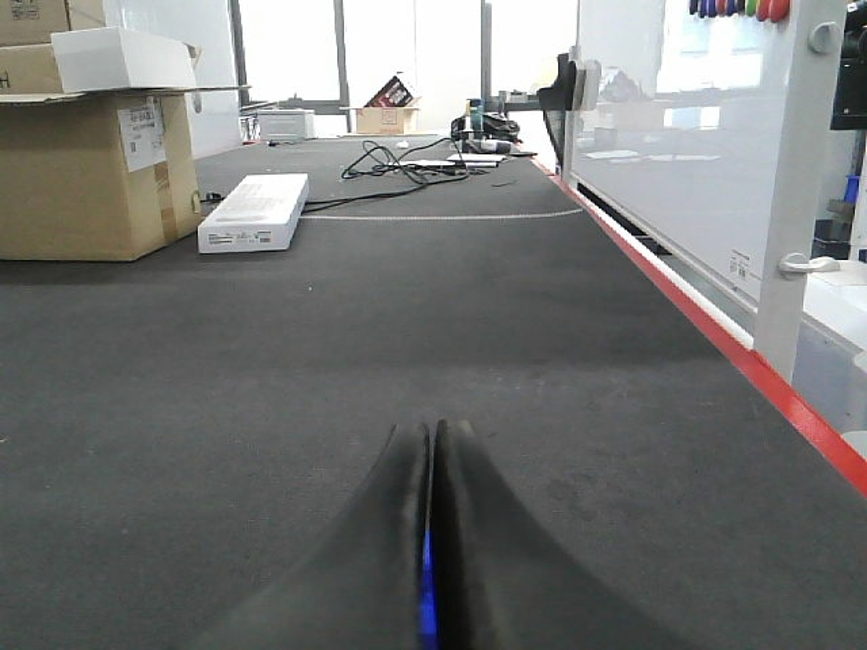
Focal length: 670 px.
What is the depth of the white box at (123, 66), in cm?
86.0
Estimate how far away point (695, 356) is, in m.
0.65
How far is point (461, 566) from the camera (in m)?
0.07
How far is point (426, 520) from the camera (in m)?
0.10
